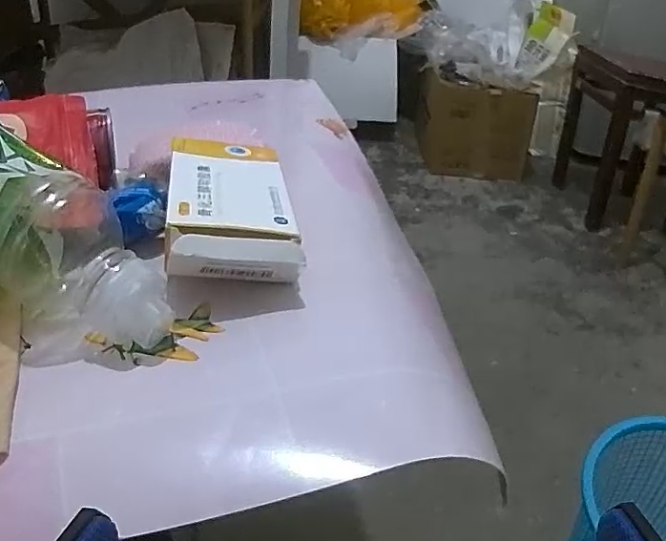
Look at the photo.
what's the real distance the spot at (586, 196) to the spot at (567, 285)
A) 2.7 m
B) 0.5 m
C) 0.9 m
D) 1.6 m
B

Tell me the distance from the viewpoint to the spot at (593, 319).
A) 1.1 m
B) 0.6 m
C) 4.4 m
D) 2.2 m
A

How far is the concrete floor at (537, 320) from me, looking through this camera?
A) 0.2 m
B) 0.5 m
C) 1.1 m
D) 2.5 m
C

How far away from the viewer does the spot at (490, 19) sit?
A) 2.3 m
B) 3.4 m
A

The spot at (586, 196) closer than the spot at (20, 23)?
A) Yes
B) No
A

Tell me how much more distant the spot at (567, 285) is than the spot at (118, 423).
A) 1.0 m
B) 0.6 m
A

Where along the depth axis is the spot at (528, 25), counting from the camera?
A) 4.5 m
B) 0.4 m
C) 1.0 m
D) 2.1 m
D

